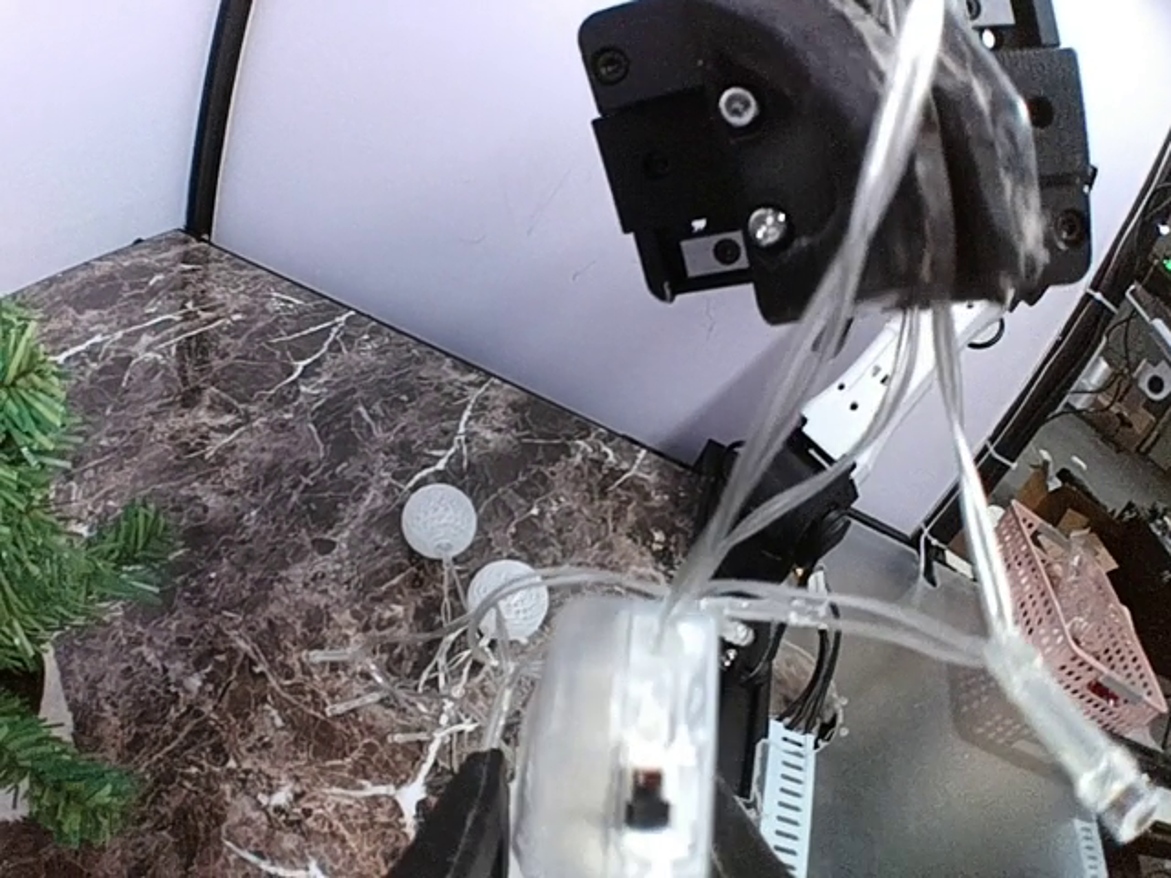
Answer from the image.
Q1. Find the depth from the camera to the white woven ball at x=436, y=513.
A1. 15.7 inches

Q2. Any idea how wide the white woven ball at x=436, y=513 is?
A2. 2.0 inches

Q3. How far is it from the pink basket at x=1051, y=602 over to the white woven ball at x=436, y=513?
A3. 24.4 inches

